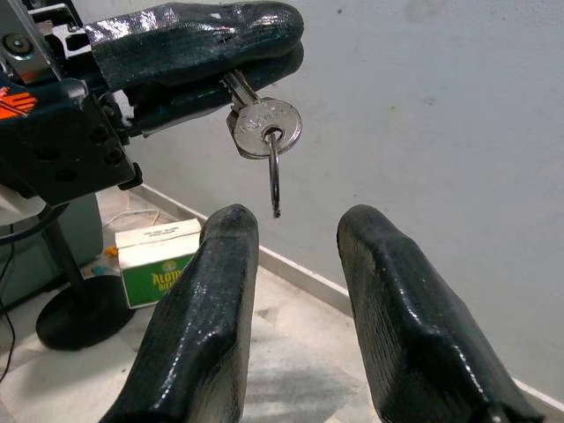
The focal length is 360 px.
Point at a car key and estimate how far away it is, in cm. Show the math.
Pixel: (265, 125)
Endpoints: (239, 152), (300, 118)
Apparent span = sqrt((300 - 239)^2 + (152 - 118)^2) = 70 px
True span ≈ 2.2 cm
Distance from the camera = focal length * true span / apparent span = 360 * 2.2 / 70 = 11.3 cm
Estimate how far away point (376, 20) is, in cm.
70.5
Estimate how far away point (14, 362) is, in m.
0.955
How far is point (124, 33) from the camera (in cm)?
10.4
